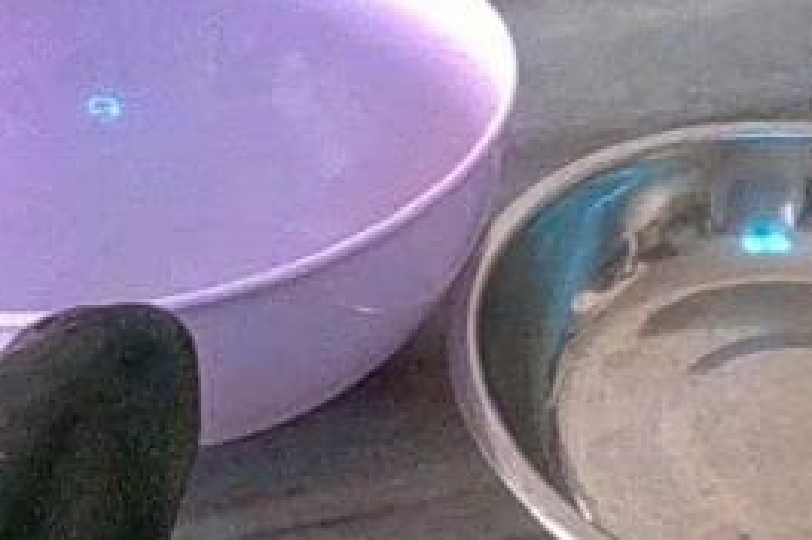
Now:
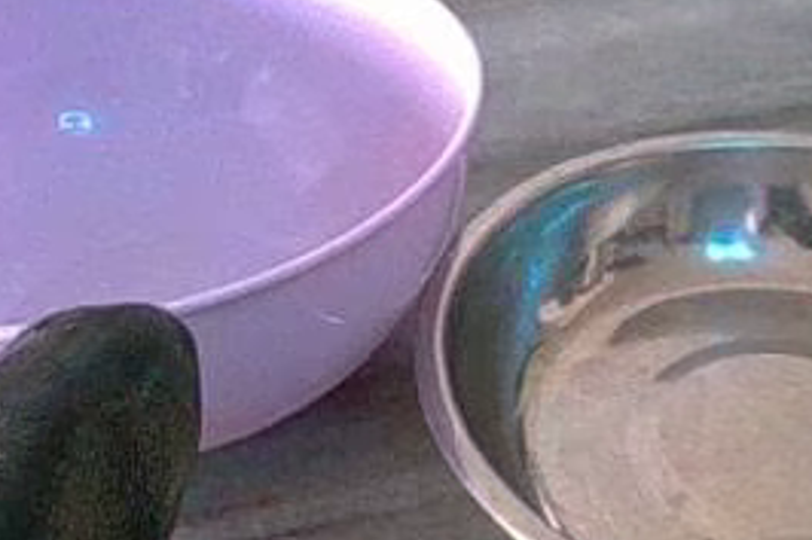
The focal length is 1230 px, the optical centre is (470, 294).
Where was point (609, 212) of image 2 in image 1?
[643, 202]
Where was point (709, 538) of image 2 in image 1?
[744, 533]
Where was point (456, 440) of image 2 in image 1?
[490, 431]
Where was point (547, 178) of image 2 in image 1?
[580, 167]
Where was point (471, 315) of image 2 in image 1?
[504, 305]
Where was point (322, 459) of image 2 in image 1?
[350, 449]
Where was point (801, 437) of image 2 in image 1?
out of view
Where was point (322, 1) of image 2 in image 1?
out of view
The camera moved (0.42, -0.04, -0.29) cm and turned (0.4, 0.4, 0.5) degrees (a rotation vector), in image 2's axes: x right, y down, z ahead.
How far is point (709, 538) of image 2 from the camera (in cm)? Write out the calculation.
Same point in image 1: (744, 533)
Lens distortion: small
Corrected for the turn = (744, 533) rotated by (-0.4, -0.4, -0.5) degrees = (737, 539)
Disparity in x = 737 - 709 = 28 px
Pixels from centre = 737 - 470 = 267 px
Depth = (focal length * move right - pixels from centre * move ahead) / disparity = (1230 * 0.42 - 267 * (-0.29)) / 28 = (516.6 - (-77.43)) / 28 = 594.03 / 28 = 21.2 cm
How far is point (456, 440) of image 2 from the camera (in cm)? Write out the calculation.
Same point in image 1: (490, 431)
Lens distortion: small
Corrected for the turn = (490, 431) rotated by (-0.4, -0.4, -0.5) degrees = (483, 440)
Disparity in x = 483 - 456 = 27 px
Pixels from centre = 483 - 470 = 13 px
Depth = (focal length * move right - pixels from centre * move ahead) / disparity = (1230 * 0.42 - 13 * (-0.29)) / 27 = (516.6 - (-3.77)) / 27 = 520.37 / 27 = 19.3 cm
